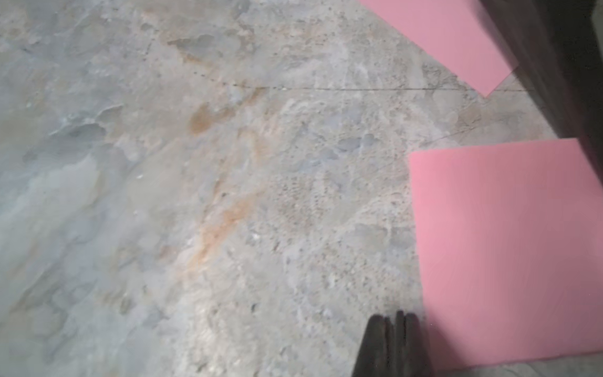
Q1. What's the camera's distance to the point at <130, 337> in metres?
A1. 0.121 m

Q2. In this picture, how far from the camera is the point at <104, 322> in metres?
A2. 0.126 m

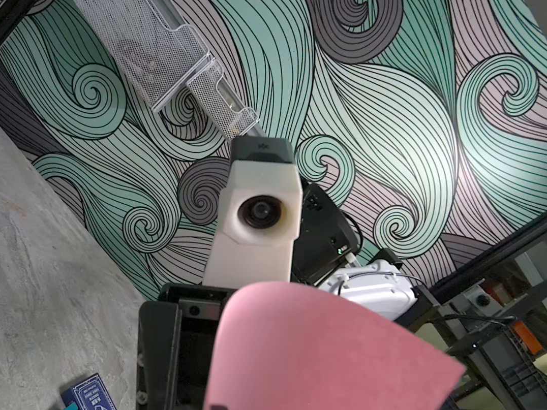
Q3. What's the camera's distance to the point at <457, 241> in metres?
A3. 0.869 m

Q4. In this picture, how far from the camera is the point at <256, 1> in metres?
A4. 0.723 m

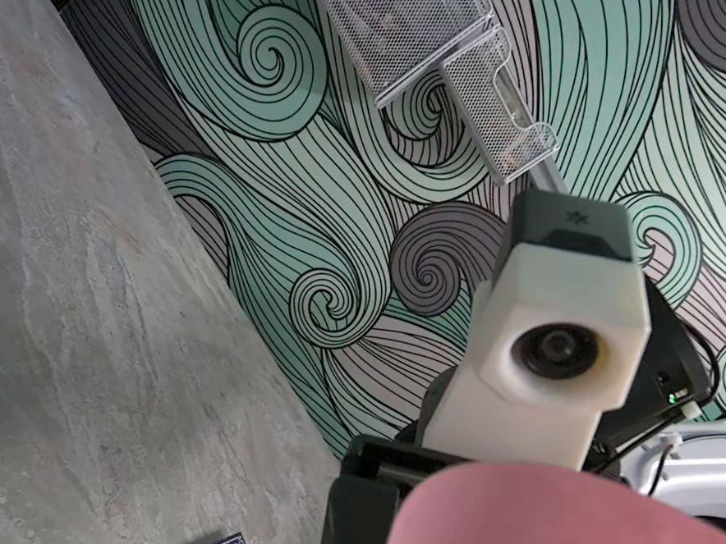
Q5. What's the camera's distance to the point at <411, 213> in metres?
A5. 0.755 m

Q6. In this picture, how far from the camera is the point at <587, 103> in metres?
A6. 0.705 m

